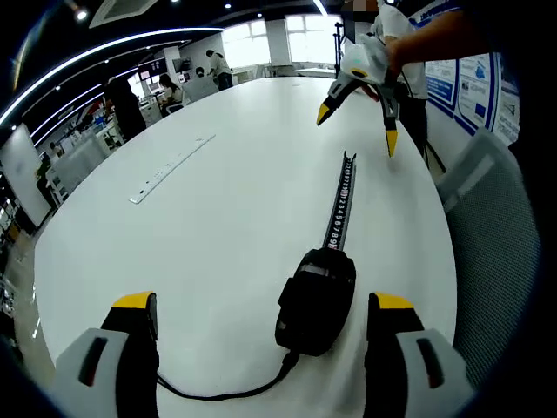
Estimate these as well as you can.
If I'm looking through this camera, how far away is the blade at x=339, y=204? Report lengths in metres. roughly 0.245 metres
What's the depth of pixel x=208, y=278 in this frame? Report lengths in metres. roughly 0.196 metres
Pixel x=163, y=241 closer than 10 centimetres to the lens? no
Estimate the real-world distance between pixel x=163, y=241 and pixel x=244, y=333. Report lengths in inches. roughly 6.9 inches
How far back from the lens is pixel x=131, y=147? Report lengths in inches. roughly 22.8 inches
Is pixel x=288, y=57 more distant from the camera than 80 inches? yes
